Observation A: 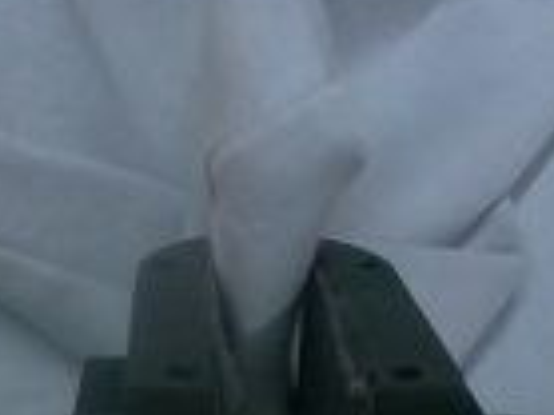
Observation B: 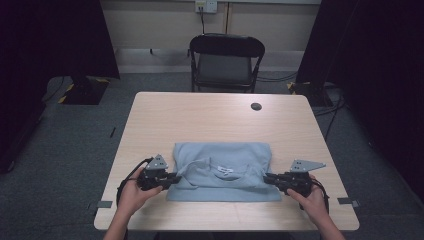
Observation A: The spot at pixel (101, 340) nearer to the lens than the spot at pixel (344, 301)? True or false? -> False
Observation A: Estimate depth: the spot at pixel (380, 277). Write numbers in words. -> Four inches
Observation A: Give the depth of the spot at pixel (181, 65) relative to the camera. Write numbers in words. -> Seven inches
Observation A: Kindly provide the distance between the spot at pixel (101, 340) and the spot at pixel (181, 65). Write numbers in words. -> Three inches
